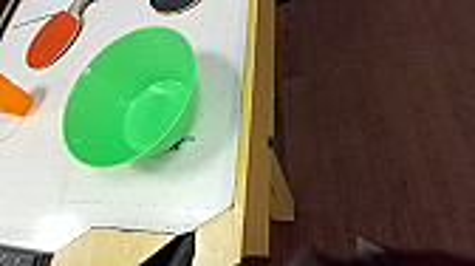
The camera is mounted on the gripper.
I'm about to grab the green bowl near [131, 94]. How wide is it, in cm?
17.7 cm
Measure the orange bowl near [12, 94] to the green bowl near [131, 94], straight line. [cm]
27.5 cm
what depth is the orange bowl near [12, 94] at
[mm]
495 mm
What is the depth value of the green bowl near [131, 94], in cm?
41.7 cm
